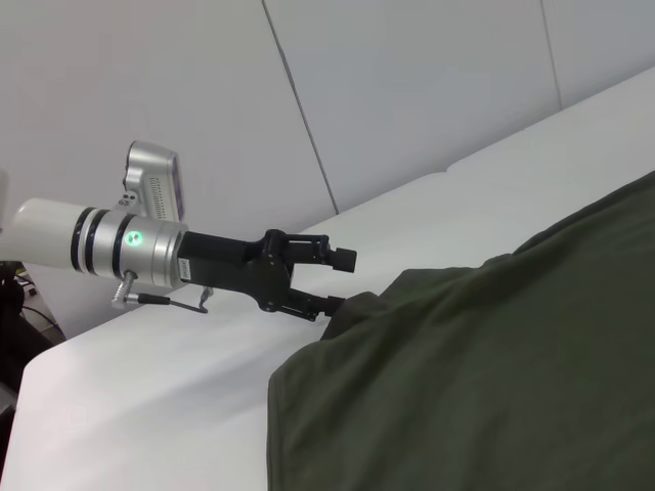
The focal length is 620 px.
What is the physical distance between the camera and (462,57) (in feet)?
2.926

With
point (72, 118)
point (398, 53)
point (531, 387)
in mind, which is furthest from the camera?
point (398, 53)

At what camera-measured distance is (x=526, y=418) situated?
15.28 inches

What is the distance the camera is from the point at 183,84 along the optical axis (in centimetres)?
78.1

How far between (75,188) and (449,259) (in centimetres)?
46.9

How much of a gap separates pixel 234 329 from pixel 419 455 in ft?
1.019

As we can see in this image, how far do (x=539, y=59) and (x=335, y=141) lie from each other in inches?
13.36

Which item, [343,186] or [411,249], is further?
[343,186]

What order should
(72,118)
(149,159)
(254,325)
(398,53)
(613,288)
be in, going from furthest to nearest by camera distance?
1. (398,53)
2. (72,118)
3. (254,325)
4. (149,159)
5. (613,288)

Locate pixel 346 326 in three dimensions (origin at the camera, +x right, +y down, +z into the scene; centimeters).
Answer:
(1.2, 7.1, 55.2)

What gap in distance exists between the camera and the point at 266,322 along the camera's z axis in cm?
64.4

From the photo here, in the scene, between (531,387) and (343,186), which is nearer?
(531,387)

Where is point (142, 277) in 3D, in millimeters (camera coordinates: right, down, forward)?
(-159, 25, 519)

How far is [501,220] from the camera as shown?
2.195ft

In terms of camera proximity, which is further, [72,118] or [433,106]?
[433,106]

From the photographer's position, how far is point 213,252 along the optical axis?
0.520m

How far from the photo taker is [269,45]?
80.1 cm

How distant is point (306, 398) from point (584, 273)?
0.815 feet

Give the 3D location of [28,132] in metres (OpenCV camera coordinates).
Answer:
(-0.359, -0.136, 0.738)

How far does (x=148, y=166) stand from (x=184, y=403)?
212 mm

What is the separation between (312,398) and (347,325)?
0.091 meters

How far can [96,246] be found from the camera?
0.501 meters

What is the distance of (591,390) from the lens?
1.284 ft
